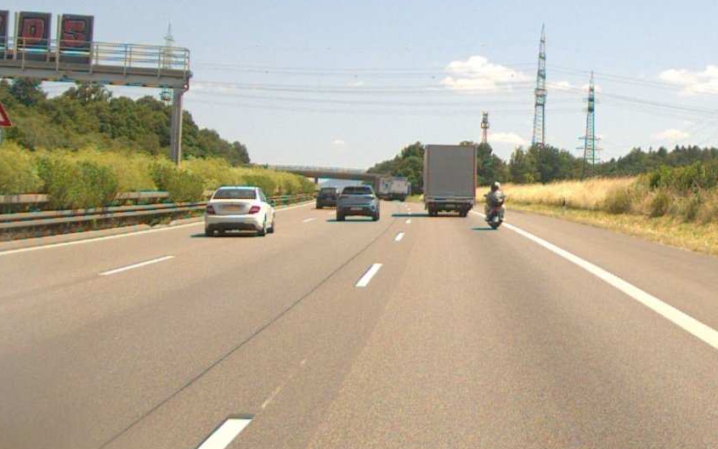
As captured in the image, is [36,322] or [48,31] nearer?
[36,322]

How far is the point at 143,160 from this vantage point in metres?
52.2

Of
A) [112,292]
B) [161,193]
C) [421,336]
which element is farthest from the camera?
[161,193]

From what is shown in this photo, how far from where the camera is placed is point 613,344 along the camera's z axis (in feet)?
43.3

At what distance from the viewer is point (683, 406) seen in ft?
31.2

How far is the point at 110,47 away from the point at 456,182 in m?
17.7

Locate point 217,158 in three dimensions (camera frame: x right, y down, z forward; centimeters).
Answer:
(-702, -314, 6984)

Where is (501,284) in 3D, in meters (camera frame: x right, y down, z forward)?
(2.18, 0.88, 20.93)

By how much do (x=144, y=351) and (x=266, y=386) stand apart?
7.68ft

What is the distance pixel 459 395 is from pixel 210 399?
5.85ft

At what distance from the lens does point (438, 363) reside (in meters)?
11.8

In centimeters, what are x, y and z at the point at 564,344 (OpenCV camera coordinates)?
(198, 111, 1316)

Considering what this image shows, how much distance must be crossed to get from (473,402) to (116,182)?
33810 mm

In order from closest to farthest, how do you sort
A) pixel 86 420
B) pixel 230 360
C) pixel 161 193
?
pixel 86 420, pixel 230 360, pixel 161 193

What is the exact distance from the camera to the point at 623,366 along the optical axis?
11613 mm

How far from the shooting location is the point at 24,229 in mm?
36320

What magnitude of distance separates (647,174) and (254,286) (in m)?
56.5

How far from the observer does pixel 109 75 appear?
208ft

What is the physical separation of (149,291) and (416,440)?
1224cm

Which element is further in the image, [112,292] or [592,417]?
[112,292]

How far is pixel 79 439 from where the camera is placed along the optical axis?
848cm

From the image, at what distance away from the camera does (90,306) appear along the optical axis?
17724 mm

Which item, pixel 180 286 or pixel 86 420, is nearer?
pixel 86 420
